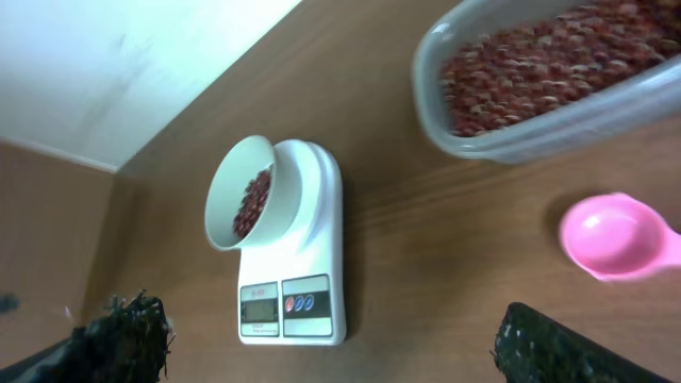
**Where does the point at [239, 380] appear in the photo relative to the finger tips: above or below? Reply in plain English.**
In the photo, the point at [239, 380] is below the finger tips.

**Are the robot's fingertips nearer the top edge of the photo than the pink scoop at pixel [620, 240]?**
No.

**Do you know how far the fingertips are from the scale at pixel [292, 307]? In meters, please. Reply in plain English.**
The distance separating the scale at pixel [292, 307] from the fingertips is 0.267 meters.

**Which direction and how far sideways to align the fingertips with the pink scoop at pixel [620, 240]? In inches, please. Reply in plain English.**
The left/right displacement of the pink scoop at pixel [620, 240] relative to the tool tip is 6.3 inches to the right.

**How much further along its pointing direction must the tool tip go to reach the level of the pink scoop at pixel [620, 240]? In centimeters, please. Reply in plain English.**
The pink scoop at pixel [620, 240] lies ahead of the gripper tips, along the gripper axis, by 9.5 centimeters.

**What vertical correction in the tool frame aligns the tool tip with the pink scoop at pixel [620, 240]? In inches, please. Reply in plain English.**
In the end effector's frame, the vertical correction needed to align with the pink scoop at pixel [620, 240] is 1.4 inches down.

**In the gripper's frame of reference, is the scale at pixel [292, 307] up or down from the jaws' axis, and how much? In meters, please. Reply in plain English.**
The TCP, moving up or down in gripper coordinates to center on the scale at pixel [292, 307], needs to go 0.178 meters down.

